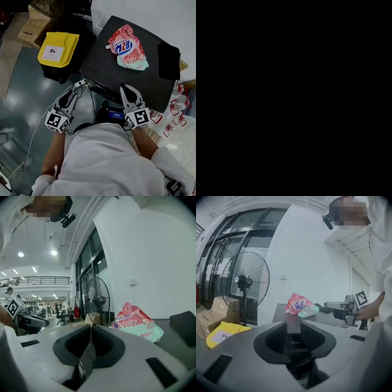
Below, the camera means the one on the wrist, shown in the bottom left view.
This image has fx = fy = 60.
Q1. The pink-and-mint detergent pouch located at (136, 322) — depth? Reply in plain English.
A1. Its depth is about 0.18m.

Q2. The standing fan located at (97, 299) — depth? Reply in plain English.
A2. Its depth is about 0.96m.

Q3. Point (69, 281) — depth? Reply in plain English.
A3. Its depth is about 5.13m.

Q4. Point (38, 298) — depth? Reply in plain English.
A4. Its depth is about 3.87m.

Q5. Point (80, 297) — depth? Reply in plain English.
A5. Its depth is about 3.46m.

